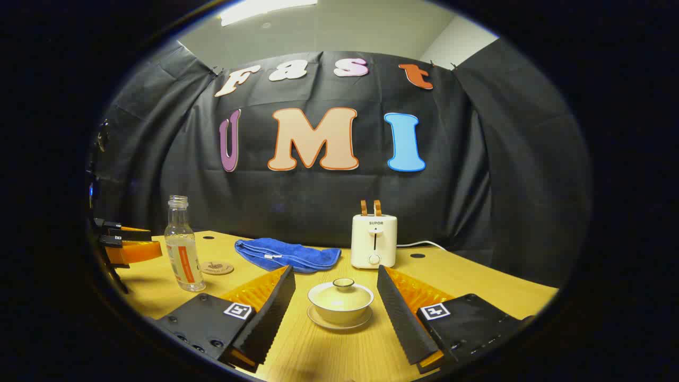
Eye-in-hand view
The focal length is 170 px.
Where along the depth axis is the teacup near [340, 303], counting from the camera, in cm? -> 17.7
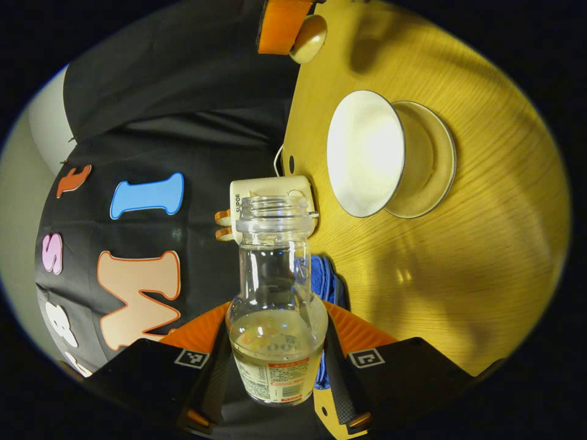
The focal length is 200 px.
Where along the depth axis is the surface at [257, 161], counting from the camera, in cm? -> 64.2
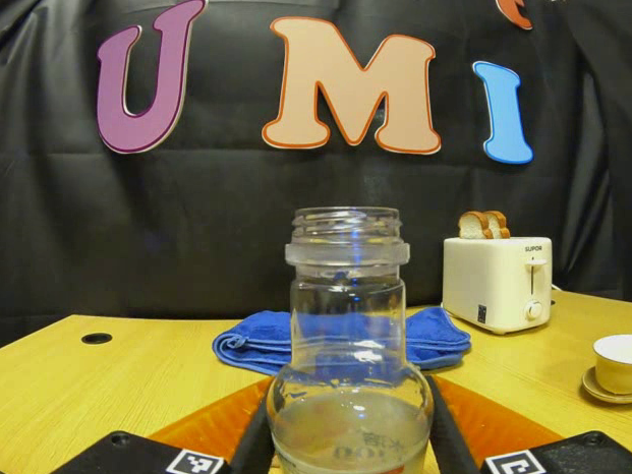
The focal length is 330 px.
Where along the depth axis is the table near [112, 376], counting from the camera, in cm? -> 30.6
